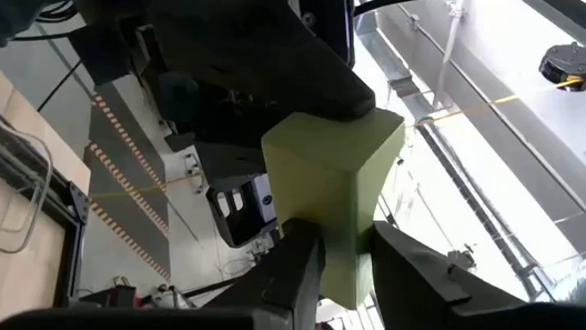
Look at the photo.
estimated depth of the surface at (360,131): 0.09 metres.
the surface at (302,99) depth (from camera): 0.10 metres.
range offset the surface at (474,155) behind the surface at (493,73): 0.48 metres.
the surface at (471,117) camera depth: 3.47 metres.
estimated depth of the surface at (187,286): 3.61 metres.
